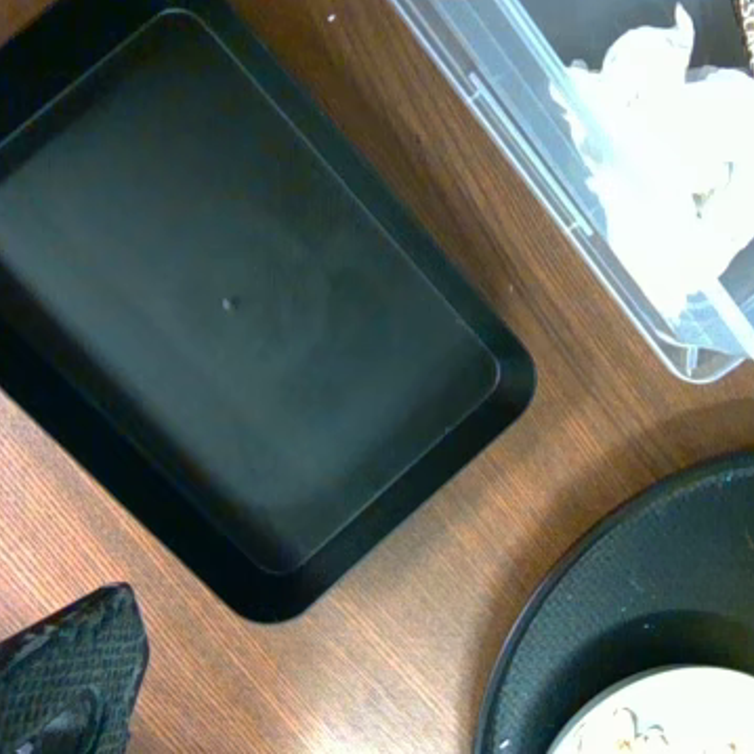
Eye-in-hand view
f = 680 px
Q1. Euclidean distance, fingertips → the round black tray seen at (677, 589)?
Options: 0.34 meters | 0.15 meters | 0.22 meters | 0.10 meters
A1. 0.34 meters

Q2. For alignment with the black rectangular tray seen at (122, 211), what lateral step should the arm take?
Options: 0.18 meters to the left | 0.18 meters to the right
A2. 0.18 meters to the left

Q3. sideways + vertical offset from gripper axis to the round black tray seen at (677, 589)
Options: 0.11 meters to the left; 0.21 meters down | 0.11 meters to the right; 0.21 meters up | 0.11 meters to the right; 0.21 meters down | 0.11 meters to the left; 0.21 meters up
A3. 0.11 meters to the right; 0.21 meters down

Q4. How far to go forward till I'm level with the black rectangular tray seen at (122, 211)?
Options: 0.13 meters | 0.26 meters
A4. 0.26 meters

